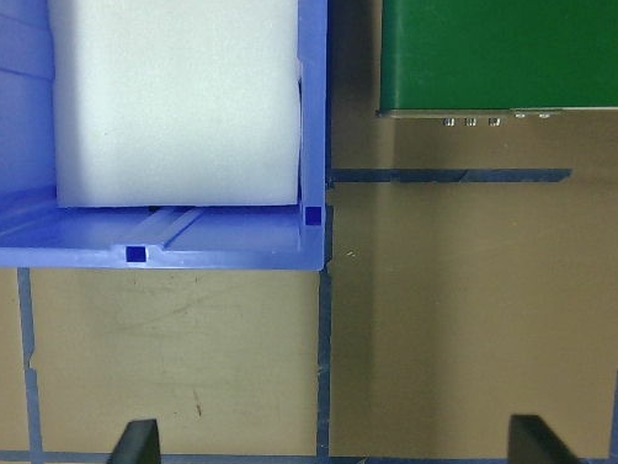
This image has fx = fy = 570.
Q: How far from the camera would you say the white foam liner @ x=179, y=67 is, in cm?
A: 38.6
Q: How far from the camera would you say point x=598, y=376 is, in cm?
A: 46.5
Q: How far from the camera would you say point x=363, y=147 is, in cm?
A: 43.0
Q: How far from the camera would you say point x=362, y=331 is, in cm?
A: 45.8
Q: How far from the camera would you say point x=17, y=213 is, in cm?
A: 34.6
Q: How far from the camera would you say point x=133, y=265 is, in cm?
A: 30.1
